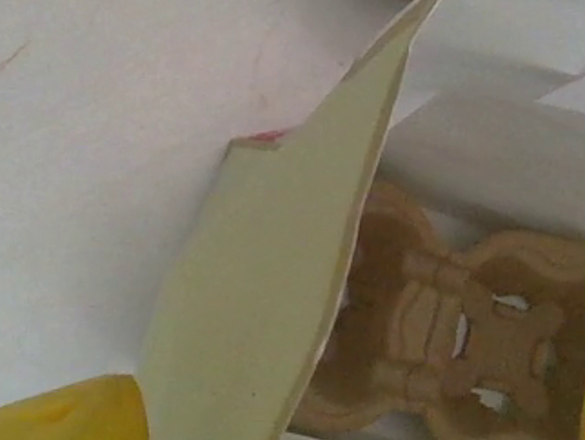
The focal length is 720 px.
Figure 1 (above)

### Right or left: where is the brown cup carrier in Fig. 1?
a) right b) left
a

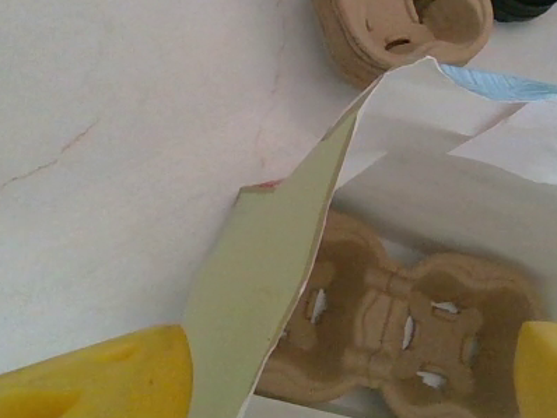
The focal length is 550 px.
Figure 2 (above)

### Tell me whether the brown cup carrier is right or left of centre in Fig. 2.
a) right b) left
a

